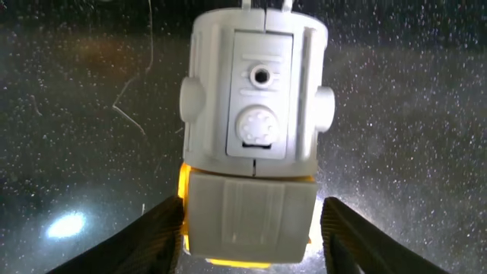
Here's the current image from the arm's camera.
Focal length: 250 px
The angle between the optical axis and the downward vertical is 3°.
